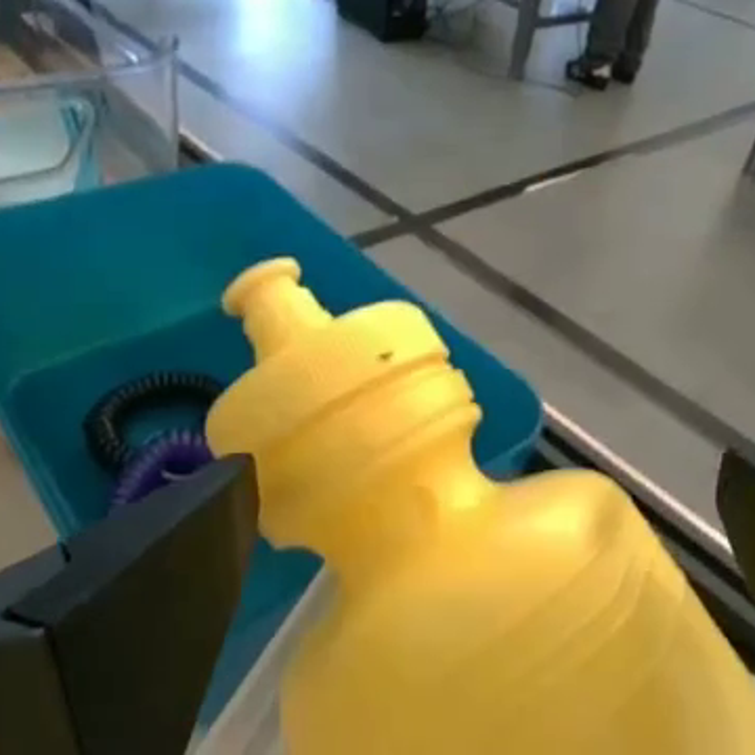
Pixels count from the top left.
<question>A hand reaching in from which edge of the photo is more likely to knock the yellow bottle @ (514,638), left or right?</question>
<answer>right</answer>
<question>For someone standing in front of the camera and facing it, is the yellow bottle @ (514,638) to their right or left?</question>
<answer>left</answer>
